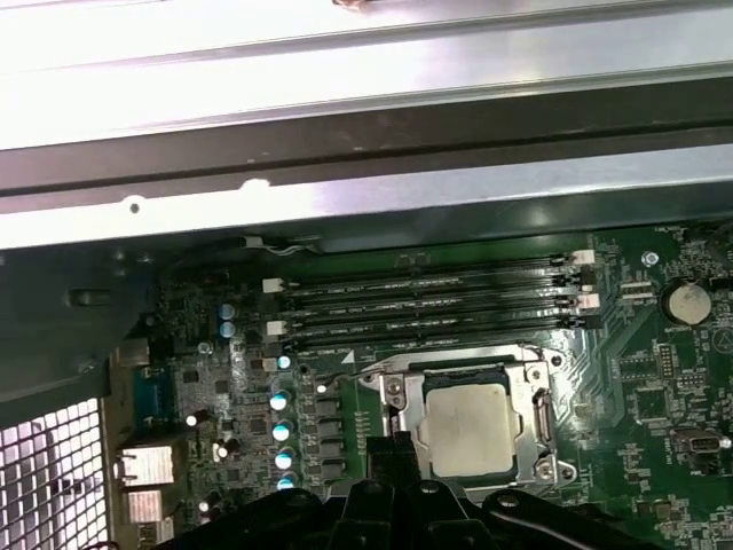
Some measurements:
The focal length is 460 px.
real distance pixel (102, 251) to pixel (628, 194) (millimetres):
155
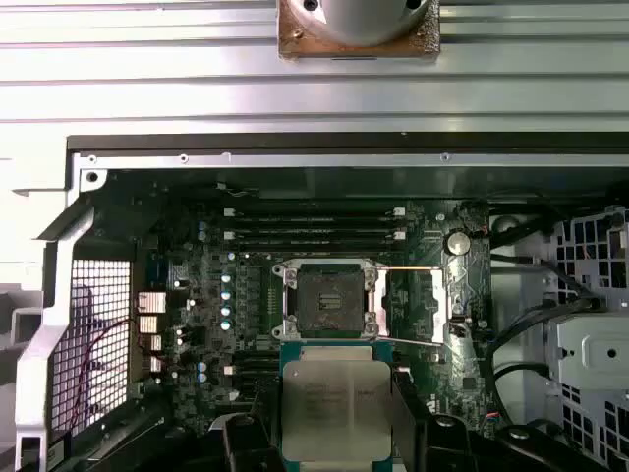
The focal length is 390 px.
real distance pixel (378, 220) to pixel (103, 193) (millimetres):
217
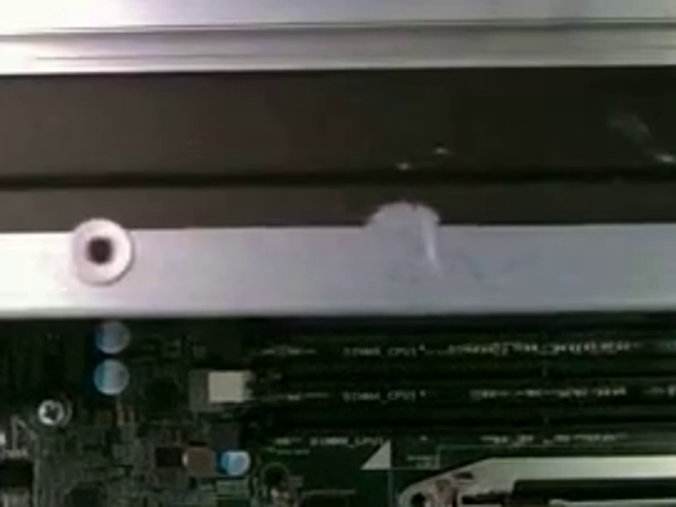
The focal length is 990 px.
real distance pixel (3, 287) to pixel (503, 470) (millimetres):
166
